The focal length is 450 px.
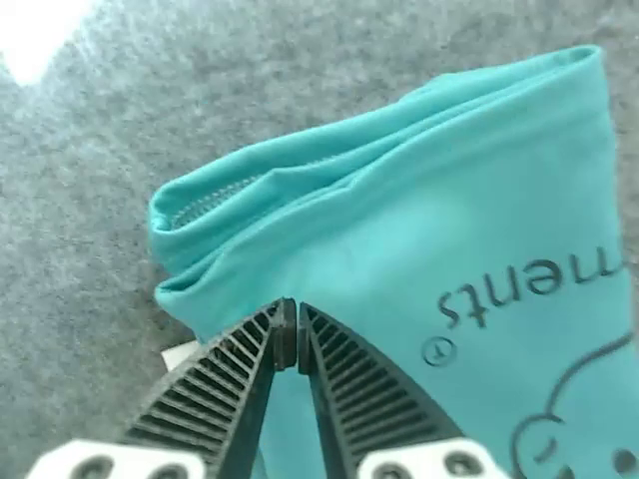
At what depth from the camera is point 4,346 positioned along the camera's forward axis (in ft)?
0.518

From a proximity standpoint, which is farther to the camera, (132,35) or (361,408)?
(132,35)

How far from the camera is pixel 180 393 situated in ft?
0.298

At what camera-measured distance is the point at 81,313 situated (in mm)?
160

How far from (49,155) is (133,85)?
0.120 feet

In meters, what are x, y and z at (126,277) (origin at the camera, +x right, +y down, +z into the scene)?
(-0.072, 0.013, 0.159)

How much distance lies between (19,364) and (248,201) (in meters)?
0.104

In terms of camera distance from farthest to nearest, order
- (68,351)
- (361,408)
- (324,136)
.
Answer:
1. (68,351)
2. (324,136)
3. (361,408)

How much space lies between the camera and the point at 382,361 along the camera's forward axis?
0.341ft

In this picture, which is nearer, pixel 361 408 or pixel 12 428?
pixel 361 408

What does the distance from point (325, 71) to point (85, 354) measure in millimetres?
132

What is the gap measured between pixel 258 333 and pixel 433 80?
0.343ft

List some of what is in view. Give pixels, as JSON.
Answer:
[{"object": "teal shirt", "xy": [420, 231]}, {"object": "small white tag", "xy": [180, 355]}]

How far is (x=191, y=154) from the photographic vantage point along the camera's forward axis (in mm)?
155

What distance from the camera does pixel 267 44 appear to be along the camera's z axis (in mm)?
151

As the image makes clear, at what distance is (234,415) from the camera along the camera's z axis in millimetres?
87

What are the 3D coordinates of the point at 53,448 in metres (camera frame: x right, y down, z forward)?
(-0.103, 0.078, 0.167)

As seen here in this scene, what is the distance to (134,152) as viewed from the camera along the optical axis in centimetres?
15.3
